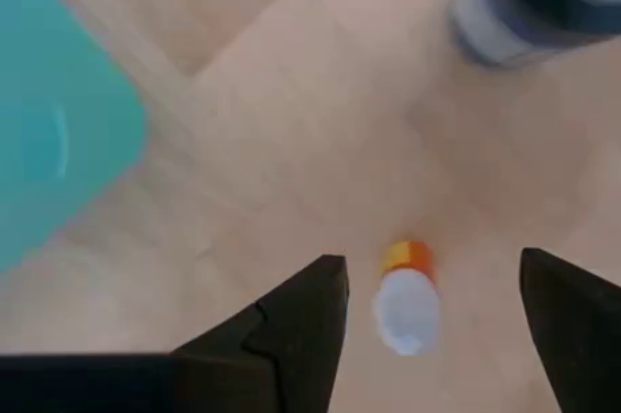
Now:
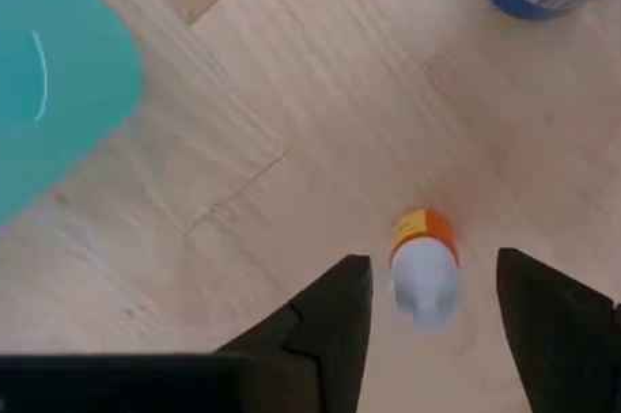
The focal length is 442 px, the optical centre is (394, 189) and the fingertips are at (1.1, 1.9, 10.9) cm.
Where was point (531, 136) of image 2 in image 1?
[502, 174]
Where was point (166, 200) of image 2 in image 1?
[170, 237]
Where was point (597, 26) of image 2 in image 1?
[558, 80]
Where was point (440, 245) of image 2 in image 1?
[422, 276]
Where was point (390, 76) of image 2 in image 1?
[371, 123]
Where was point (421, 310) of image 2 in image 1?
[405, 339]
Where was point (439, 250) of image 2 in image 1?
[420, 280]
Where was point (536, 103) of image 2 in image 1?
[504, 145]
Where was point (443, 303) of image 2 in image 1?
[425, 332]
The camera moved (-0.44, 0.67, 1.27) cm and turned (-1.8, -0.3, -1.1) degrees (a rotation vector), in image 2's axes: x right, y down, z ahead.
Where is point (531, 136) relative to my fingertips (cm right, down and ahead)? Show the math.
In image 1: (502, 174)
Lens distortion: small
Without the rotation = (502, 174) rotated by (1.8, 0.3, 1.1) degrees = (505, 162)
Disparity in x = 505 - 531 = -26 px
Pixels from centre = 505 - 394 = 111 px
Depth = (focal length * move right - pixels from centre * move ahead) / disparity = (442 * (-0.44) - 111 * 1.27) / (-26) = (-194.48 - 140.97) / (-26) = -335.45 / (-26) = 12.9 cm
Right of the camera = (x - centre x) * depth / focal length = (531 - 394) * 12.9 / 442 = 4.0 cm
Down from the camera = (y - centre y) * depth / focal length = (136 - 189) * 12.9 / 442 = -1.5 cm
Offset = (right, down, depth) - fingertips = (4.0, -1.5, 12.9) - (1.1, 1.9, 10.9) = (2.9, -3.4, 2.0) cm
Between the fingers? no
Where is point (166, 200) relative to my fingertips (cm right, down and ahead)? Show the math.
In image 1: (170, 237)
Lens distortion: small
Without the rotation = (170, 237) rotated by (1.8, 0.3, 1.1) degrees = (173, 219)
Disparity in y = 219 - 200 = 19 px
Pixels from centre = 219 - 189 = 30 px
Depth = (focal length * move down - pixels from centre * move ahead) / disparity = (442 * 0.67 - 30 * 1.27) / 19 = (296.14 - 38.1) / 19 = 258.04 / 19 = 13.6 cm
Right of the camera = (x - centre x) * depth / focal length = (166 - 394) * 13.6 / 442 = -7.0 cm
Down from the camera = (y - centre y) * depth / focal length = (200 - 189) * 13.6 / 442 = 0.3 cm
Offset = (right, down, depth) - fingertips = (-7.0, 0.3, 13.6) - (1.1, 1.9, 10.9) = (-8.1, -1.6, 2.7) cm
Between the fingers? no
